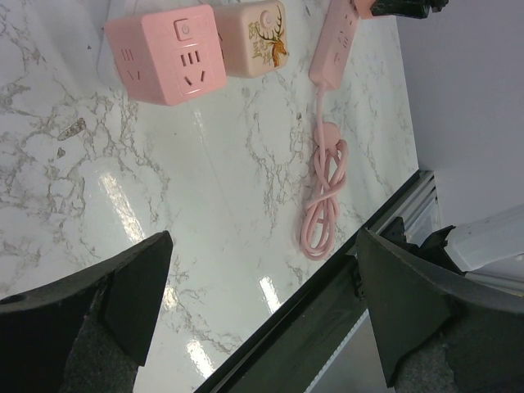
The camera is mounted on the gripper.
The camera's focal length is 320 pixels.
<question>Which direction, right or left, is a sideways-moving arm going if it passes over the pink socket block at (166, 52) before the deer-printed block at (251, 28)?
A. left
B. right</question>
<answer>B</answer>
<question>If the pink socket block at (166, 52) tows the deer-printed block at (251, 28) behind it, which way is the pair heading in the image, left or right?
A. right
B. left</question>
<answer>B</answer>
